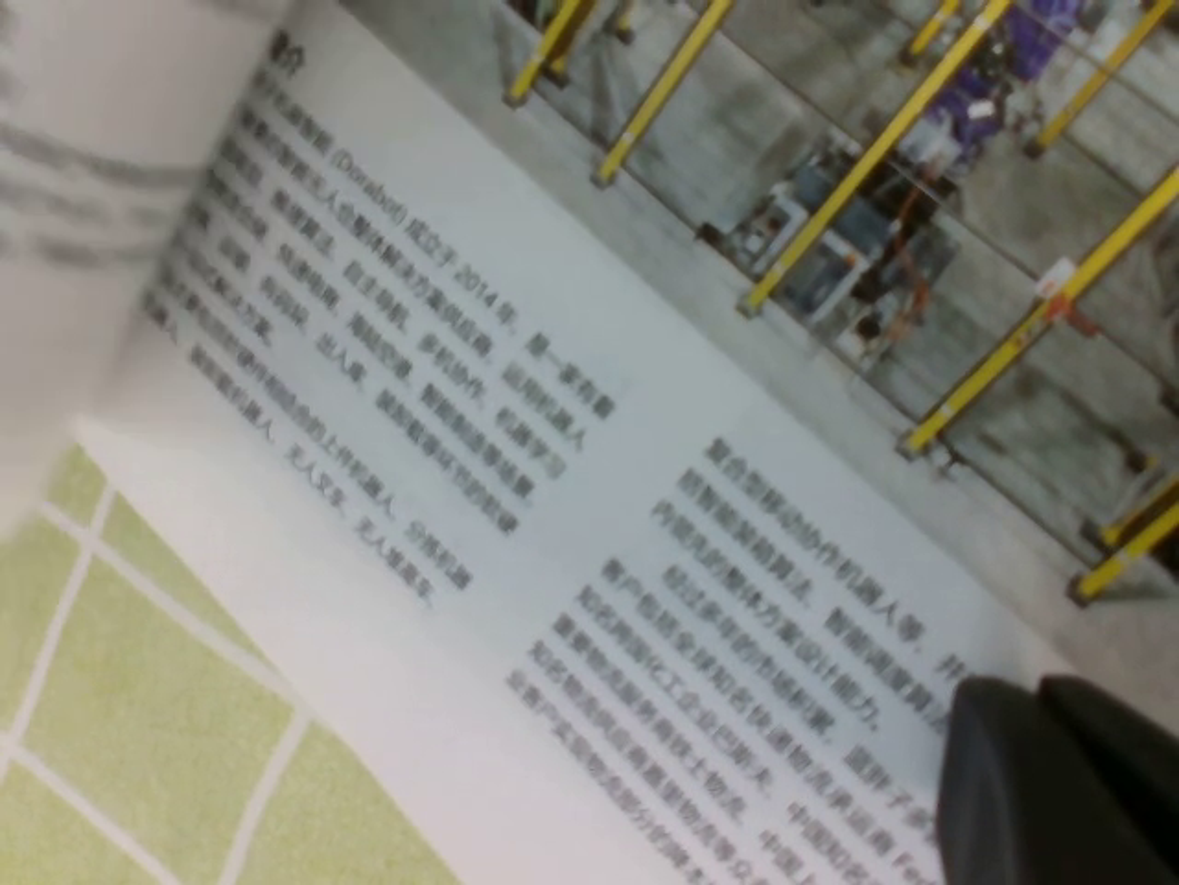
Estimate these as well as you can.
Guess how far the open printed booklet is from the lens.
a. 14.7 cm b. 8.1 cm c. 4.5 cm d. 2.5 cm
a
